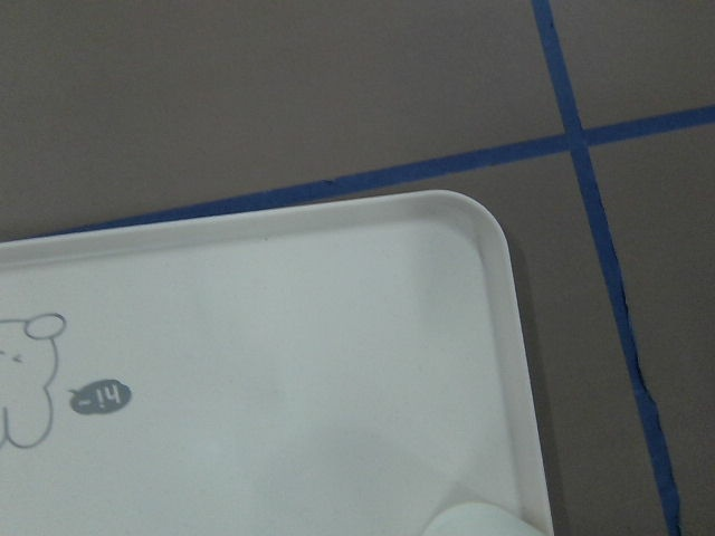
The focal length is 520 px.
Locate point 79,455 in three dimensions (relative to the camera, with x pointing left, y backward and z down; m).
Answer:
(0.131, -0.244, 0.087)

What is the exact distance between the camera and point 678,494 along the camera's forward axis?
10.17 inches

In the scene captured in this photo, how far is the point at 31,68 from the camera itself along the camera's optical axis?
26.8 cm

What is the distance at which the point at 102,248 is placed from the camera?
0.254 metres

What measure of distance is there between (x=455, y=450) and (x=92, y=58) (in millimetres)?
272

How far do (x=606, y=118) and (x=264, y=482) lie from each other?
257 millimetres

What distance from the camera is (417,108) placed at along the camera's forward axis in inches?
10.85

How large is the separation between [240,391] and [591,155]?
0.219 m

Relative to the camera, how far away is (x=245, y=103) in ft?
0.891

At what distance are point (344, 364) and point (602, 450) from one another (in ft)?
0.446

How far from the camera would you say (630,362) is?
0.265 m

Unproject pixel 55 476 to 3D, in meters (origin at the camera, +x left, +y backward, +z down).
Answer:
(0.142, -0.242, 0.096)

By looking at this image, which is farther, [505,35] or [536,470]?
[505,35]

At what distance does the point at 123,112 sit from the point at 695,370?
0.323m

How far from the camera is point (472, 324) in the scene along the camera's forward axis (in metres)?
0.259

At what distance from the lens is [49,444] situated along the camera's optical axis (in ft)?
0.800

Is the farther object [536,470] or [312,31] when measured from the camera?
[312,31]

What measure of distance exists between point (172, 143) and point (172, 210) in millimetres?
35

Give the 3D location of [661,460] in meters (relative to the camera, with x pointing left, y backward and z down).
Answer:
(-0.153, -0.260, 0.095)

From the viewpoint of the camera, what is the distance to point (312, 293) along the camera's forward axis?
0.848ft

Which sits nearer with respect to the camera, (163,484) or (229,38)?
(163,484)
